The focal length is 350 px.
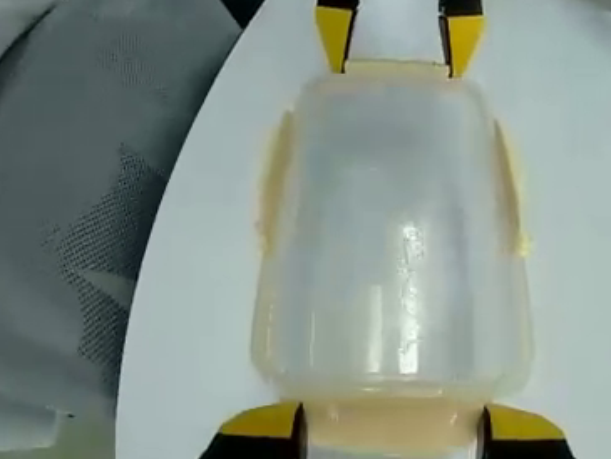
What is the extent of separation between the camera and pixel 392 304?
0.178 meters

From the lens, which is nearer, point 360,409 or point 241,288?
point 360,409

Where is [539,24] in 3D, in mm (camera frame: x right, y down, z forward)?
(317, -304, 360)

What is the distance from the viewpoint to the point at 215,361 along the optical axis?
0.693 feet

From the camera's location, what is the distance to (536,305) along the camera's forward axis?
196mm

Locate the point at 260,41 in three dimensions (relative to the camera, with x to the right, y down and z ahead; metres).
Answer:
(-0.062, -0.216, 0.369)

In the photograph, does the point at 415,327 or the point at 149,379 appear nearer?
the point at 415,327

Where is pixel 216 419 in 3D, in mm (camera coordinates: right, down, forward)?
(-61, 116, 194)

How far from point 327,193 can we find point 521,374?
16.9 cm

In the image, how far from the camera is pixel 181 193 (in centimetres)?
27.5

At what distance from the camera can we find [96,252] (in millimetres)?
247

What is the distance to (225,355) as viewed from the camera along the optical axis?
0.696 ft

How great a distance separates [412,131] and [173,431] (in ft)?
0.834

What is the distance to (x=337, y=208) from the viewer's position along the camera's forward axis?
0.211 m

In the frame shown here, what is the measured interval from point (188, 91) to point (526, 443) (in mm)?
384

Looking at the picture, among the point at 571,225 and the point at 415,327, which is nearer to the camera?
the point at 415,327

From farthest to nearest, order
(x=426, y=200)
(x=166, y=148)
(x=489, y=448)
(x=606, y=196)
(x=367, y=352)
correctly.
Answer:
(x=166, y=148) → (x=606, y=196) → (x=426, y=200) → (x=367, y=352) → (x=489, y=448)

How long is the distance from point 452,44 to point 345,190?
10.9 cm

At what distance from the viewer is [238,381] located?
0.669ft

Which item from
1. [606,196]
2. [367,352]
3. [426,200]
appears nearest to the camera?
[367,352]

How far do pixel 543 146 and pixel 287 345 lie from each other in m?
0.270

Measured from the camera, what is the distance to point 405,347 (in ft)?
0.545

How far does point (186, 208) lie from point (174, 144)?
9.5cm
